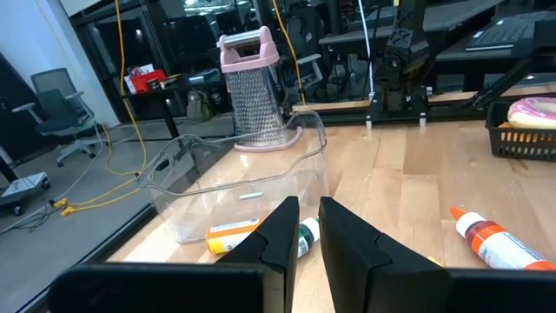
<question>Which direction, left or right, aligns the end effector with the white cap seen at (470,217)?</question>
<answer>Right</answer>
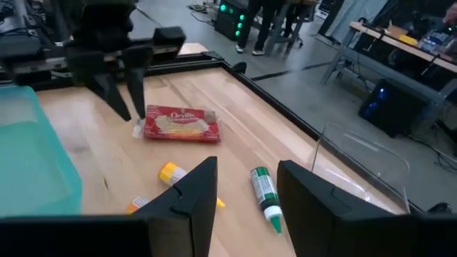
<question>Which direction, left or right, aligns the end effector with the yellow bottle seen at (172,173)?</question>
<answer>Left</answer>
